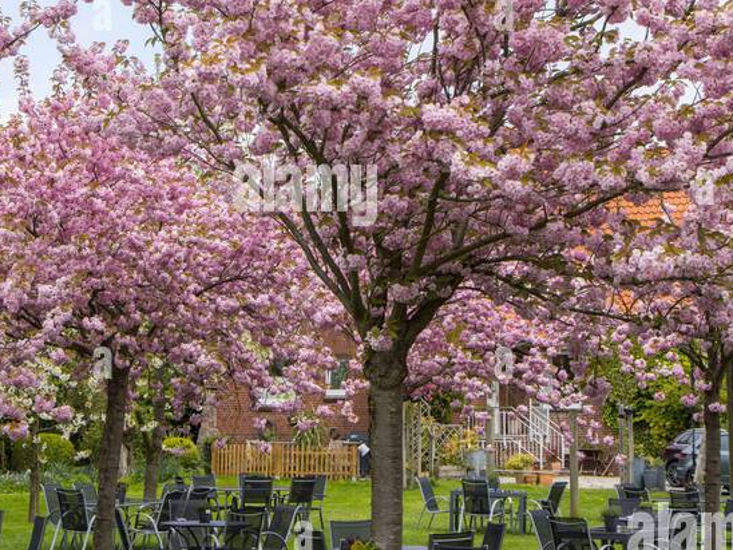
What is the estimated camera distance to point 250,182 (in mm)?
9513

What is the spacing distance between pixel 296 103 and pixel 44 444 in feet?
78.3

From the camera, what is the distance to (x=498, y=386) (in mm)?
14160

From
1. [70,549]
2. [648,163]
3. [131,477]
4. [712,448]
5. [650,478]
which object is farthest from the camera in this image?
[131,477]

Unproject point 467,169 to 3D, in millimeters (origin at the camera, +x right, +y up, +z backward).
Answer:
(575, 605, -8079)

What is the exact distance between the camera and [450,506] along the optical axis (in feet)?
75.4

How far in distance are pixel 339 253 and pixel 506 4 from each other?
2.05m

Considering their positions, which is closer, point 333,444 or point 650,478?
point 650,478

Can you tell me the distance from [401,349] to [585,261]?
139 centimetres

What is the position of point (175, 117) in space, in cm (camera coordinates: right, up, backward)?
(-131, 108, -962)

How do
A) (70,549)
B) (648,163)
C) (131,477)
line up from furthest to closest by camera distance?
(131,477), (70,549), (648,163)

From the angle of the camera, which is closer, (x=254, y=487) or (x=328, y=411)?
(x=328, y=411)

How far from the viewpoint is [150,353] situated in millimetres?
14516

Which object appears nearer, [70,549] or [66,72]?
[66,72]

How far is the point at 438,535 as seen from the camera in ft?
43.9

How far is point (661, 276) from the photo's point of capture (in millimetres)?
8950

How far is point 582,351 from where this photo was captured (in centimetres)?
1130

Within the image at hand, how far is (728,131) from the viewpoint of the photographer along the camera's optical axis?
8.86m

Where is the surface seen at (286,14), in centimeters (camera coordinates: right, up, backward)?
(-48, 158, -848)

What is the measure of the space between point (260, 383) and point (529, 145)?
663cm

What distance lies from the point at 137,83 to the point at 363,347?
2471 mm

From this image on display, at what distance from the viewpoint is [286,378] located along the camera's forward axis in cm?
1551

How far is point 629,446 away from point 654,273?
15.9 meters
